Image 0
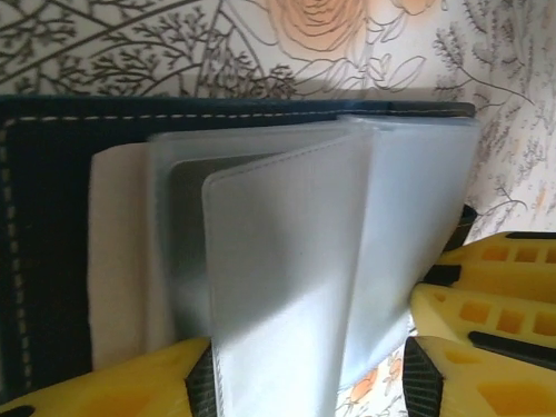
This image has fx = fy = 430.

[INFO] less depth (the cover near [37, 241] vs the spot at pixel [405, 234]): The cover near [37, 241].
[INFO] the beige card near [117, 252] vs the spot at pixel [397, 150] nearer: The beige card near [117, 252].
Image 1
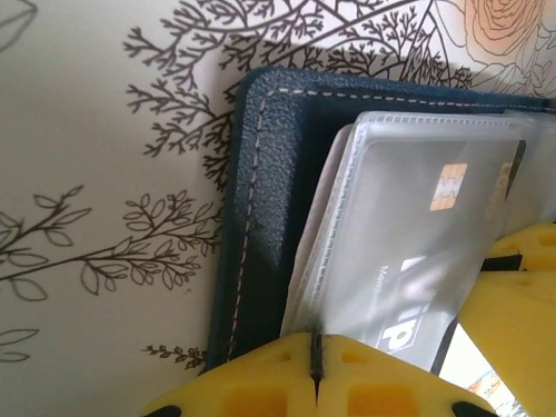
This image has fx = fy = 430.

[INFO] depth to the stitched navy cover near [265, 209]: 0.08 m.
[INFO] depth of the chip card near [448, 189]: 0.10 m.
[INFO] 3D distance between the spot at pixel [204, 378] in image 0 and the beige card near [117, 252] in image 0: 0.03 m.
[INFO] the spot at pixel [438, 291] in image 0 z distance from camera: 0.16 m.
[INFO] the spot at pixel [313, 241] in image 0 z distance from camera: 0.10 m.
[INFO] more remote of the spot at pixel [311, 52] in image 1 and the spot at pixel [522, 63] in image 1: The spot at pixel [522, 63] in image 1.
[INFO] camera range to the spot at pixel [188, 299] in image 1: 0.08 m.
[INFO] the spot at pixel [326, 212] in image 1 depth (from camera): 0.08 m.
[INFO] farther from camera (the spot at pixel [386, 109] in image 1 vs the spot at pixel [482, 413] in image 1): The spot at pixel [386, 109] in image 1.
